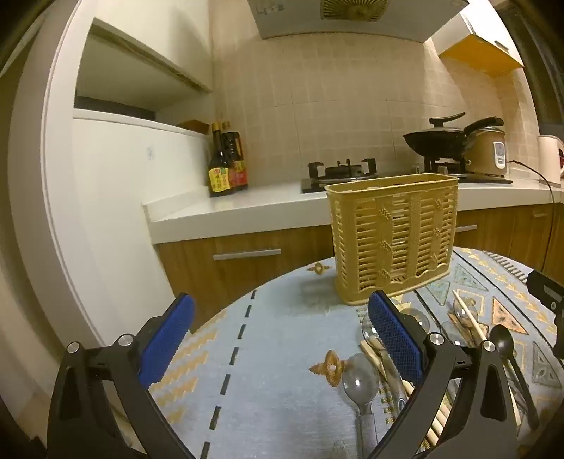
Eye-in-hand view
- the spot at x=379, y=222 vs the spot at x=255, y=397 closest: The spot at x=255, y=397
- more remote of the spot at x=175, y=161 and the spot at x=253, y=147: The spot at x=253, y=147
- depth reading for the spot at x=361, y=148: 34.7 inches
